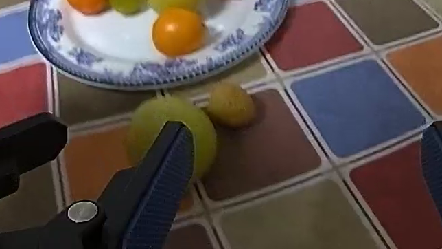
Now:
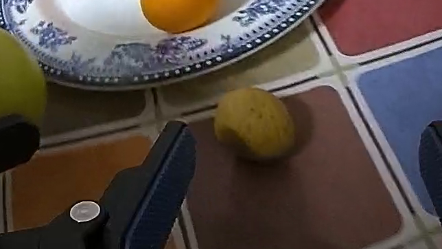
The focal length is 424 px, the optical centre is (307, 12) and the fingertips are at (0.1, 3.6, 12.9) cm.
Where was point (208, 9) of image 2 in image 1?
[197, 42]
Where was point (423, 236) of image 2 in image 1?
[334, 168]
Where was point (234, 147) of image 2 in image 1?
[220, 120]
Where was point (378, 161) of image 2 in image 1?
[305, 129]
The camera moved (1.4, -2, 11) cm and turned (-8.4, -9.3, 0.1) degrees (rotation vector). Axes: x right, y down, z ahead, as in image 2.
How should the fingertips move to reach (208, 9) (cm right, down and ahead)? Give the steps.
Same point in image 1: (197, 42)
Lens distortion: small
Without the rotation = (197, 42) rotated by (8.4, 9.3, -0.1) degrees = (268, -20)
Shift in x = 268 - 208 = 60 px
Pixels from centre = 268 - 307 = -39 px
Depth = (focal length · move right - pixels from centre · move ahead) / shift = (424 · 1.4 - (-39) · 11) / 60 = (593.6 - (-429)) / 60 = 1022.6 / 60 = 17.0 cm
Right of the camera = (x - centre x) · depth / focal length = (208 - 307) · 17.0 / 424 = -4.0 cm
Down from the camera = (y - centre y) · depth / focal length = (9 - 12) · 17.0 / 424 = -0.1 cm
Offset = (right, down, depth) - fingertips = (-4.0, -0.1, 17.0) - (0.1, 3.6, 12.9) = (-4.1, -3.7, 4.1) cm
Between the fingers? no
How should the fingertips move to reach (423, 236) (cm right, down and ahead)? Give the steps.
Same point in image 1: (334, 168)
Lens distortion: too large to triangulate
Depth by eye ≈ 12.5 cm
Right of the camera ≈ 3.9 cm
Down from the camera ≈ 7.6 cm
Offset = (right, down, depth) - fingertips = (3.9, 7.6, 12.5) - (0.1, 3.6, 12.9) = (3.8, 4.0, -0.4) cm
Between the fingers? no
